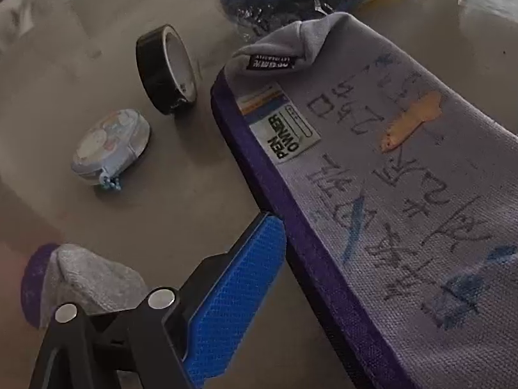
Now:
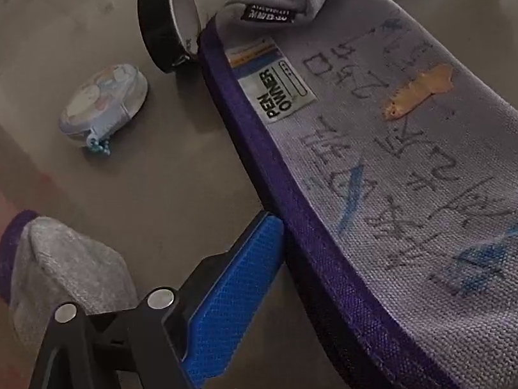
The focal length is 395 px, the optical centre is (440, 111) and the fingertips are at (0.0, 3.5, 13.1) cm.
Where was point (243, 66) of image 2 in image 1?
[253, 113]
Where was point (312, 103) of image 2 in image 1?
[317, 143]
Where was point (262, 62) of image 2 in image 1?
[270, 107]
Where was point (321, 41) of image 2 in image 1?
[322, 83]
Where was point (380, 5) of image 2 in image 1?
[372, 42]
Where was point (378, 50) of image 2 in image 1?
[372, 85]
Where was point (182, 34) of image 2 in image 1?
[177, 80]
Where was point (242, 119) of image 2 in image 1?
[254, 162]
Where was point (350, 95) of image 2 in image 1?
[350, 132]
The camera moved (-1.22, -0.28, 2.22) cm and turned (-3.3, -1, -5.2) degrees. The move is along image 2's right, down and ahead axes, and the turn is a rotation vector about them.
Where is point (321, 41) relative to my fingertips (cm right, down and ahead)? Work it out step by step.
In image 1: (322, 83)
Lens distortion: too large to triangulate
Estimated depth ≈ 16.2 cm
Right of the camera ≈ -5.1 cm
Down from the camera ≈ -3.0 cm
From the fingertips = (right, down, depth) − fingertips = (-5.1, -3.0, 16.2) − (0.0, 3.5, 13.1) = (-5.1, -6.5, 3.1) cm
If I closed now, would that point be between the fingertips? no
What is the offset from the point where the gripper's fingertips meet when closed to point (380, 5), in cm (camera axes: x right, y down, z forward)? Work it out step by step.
In image 1: (372, 42)
Lens distortion: small
Corrected for the turn = (372, 42) rotated by (3.3, 1, 5.2) degrees = (386, 13)
Disparity in y = 13 − 5 = 8 px, too small to triangulate
Estimated depth ≈ 16.9 cm
Right of the camera ≈ -2.7 cm
Down from the camera ≈ -4.7 cm
From the fingertips = (right, down, depth) − fingertips = (-2.7, -4.7, 16.9) − (0.0, 3.5, 13.1) = (-2.7, -8.2, 3.8) cm
If I closed now, would that point be between the fingertips? no
